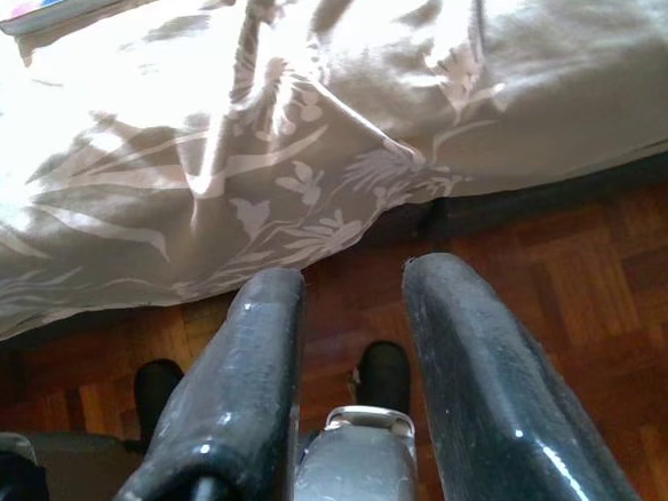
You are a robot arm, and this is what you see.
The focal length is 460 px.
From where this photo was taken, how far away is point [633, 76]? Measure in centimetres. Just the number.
29.3
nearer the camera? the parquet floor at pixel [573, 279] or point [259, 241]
point [259, 241]
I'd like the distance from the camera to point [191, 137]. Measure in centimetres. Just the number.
27.9
